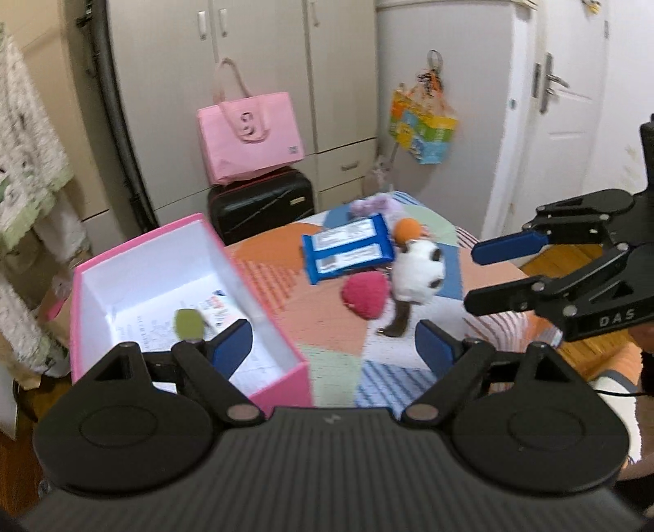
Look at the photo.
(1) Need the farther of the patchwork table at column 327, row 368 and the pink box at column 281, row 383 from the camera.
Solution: patchwork table
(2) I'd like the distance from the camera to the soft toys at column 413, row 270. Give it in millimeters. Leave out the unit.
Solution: 379
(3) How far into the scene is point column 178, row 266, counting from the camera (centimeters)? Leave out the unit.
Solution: 41.6
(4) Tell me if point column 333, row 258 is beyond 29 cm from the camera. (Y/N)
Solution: Y
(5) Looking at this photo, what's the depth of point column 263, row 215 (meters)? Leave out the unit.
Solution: 0.984
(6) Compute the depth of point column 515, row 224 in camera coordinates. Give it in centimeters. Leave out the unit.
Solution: 108.9
